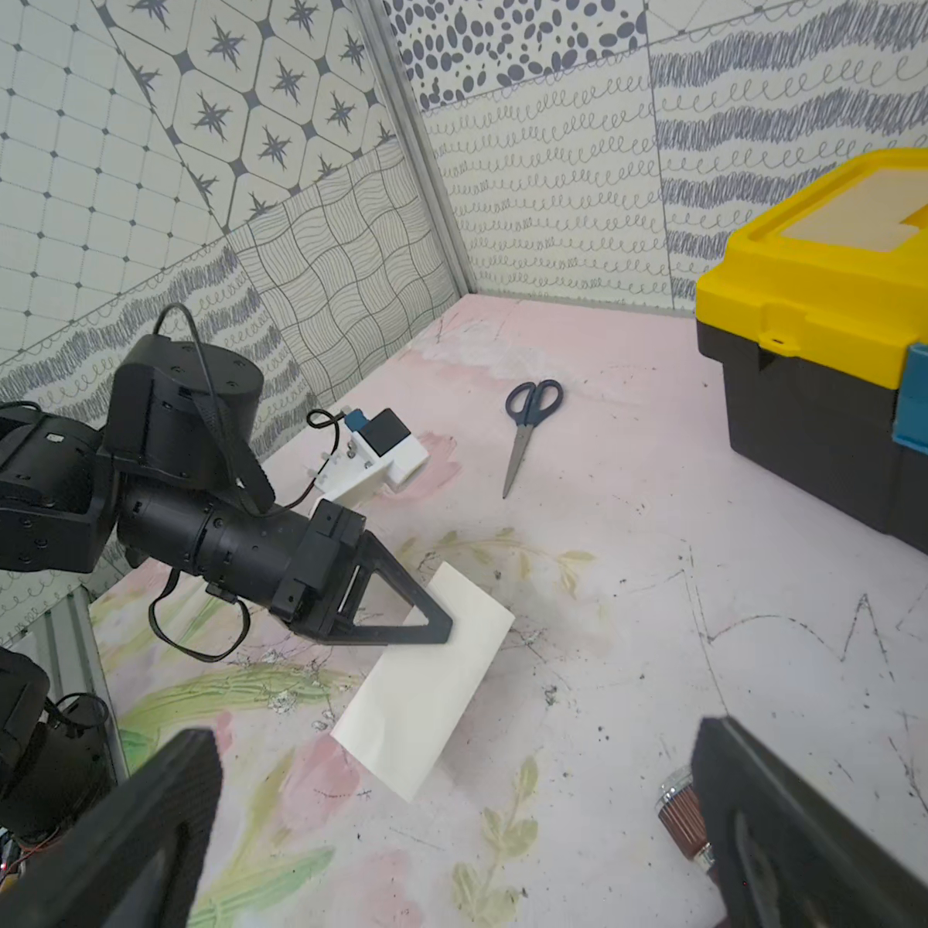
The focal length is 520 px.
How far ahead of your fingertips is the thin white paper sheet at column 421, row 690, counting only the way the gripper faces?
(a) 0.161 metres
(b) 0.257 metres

(a)

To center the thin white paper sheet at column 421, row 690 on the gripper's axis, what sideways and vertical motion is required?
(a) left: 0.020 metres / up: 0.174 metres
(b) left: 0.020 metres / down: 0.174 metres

(b)

